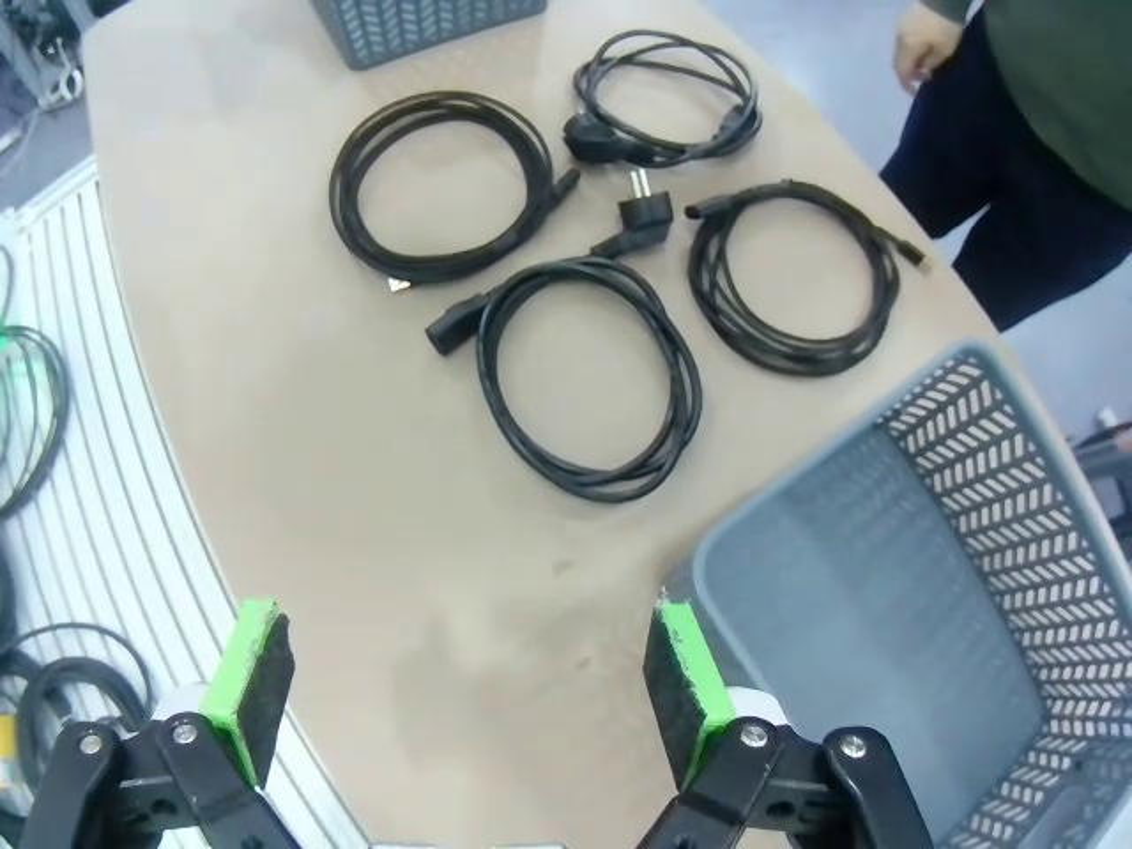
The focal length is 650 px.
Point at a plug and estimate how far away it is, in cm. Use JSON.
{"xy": [646, 213], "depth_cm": 42.2}
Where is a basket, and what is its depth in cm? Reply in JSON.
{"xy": [925, 588], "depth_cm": 38.6}
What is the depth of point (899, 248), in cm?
46.2
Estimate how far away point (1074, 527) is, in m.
0.293
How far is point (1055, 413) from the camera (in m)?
1.400
